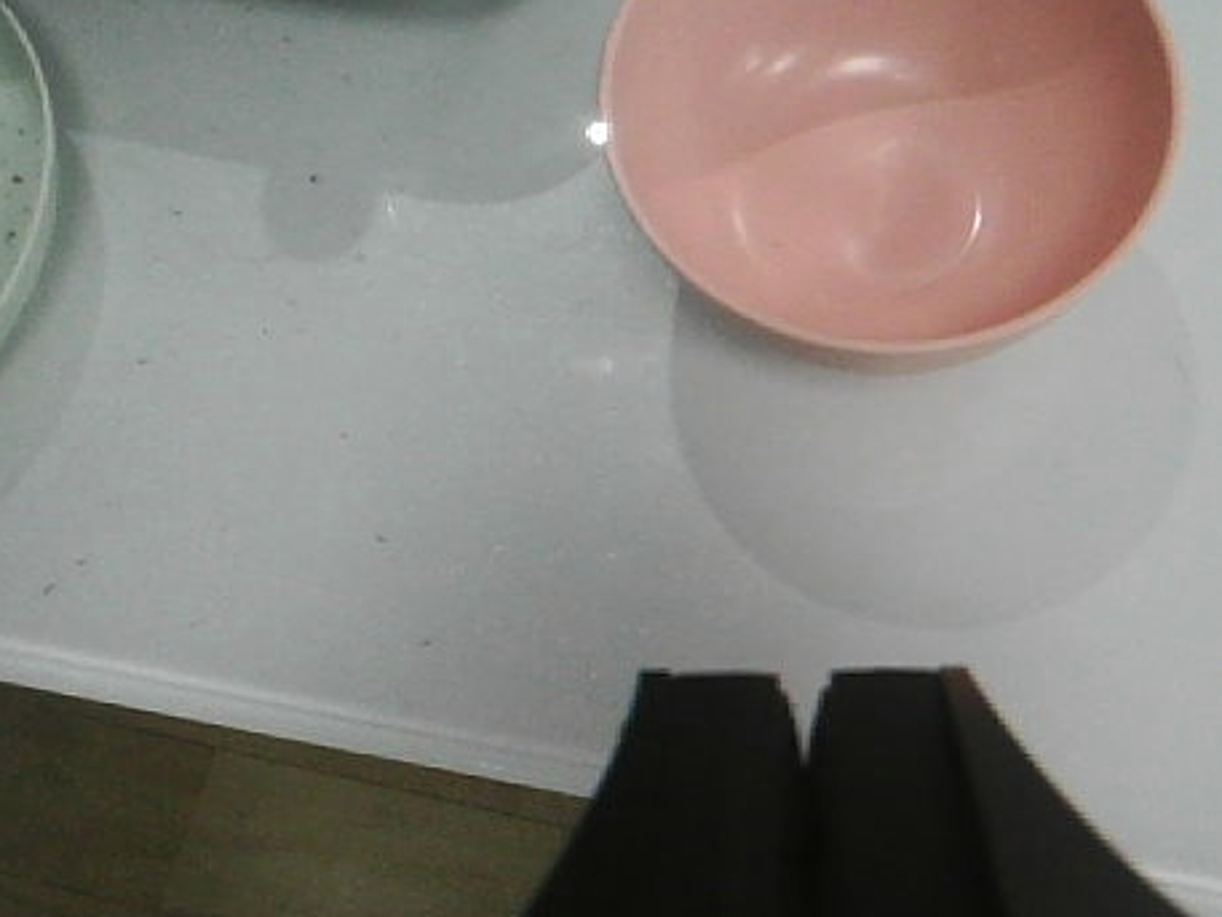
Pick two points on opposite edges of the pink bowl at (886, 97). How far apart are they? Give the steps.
True span ≈ 13.3 cm
Opposite edges: (602, 106), (1175, 106)
Span in the image = 1175 - 602 = 573 px
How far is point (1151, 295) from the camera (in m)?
0.348
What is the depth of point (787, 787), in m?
0.094
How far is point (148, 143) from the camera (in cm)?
37.0
